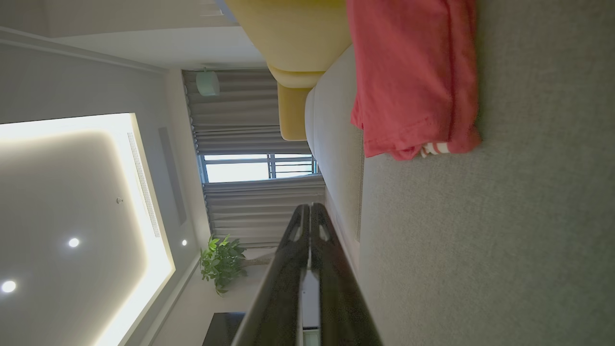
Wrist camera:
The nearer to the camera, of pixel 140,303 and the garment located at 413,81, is the garment located at 413,81.
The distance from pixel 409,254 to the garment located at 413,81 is 155 millimeters.
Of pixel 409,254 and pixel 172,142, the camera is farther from pixel 172,142.
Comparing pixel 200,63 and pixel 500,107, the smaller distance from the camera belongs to pixel 500,107.
